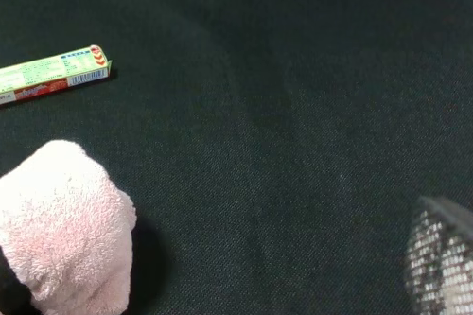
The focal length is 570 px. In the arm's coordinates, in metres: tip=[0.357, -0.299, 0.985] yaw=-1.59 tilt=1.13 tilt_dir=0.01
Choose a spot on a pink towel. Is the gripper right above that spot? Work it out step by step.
Pink towel: pixel (61, 221)
Where the gripper would land: below the image
Gap right in the image ~ -0.082 m
Gap up in the image ~ 0.121 m
Image right, in the arm's axes = (cos(yaw), sin(yaw)) = (cos(-1.59), sin(-1.59)) = (-0.019, -1.000)
Image up, in the arm's axes = (-sin(yaw), cos(yaw)) = (1.000, -0.019)
Move = gap right * image right + gap up * image up = -0.082 * (-0.019, -1.000) + 0.121 * (1.000, -0.019) = (0.123, 0.080) m
Target = tip + move = (0.357, -0.299) + (0.123, 0.080) = (0.480, -0.219) m
Length of the move = sqrt(0.123**2 + 0.080**2) = 0.147 m
Lined up (within 0.02 m)? 0.147 >= 0.02, so no
